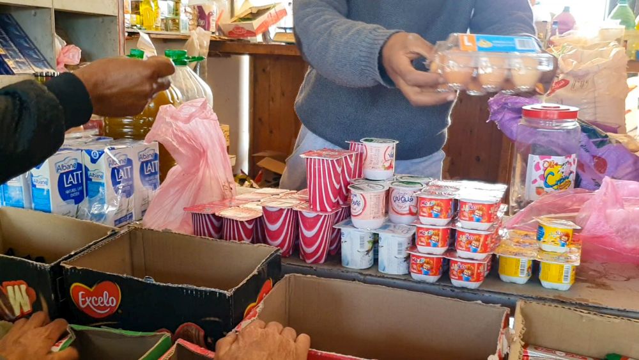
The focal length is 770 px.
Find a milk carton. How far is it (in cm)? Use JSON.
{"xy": [108, 184], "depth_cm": 155.2}
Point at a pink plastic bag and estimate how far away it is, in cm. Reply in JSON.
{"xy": [192, 165], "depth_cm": 162.6}
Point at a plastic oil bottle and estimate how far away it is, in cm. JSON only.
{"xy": [144, 121], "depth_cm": 186.1}
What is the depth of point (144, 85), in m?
1.28
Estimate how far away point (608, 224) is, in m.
1.50
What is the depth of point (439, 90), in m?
1.39
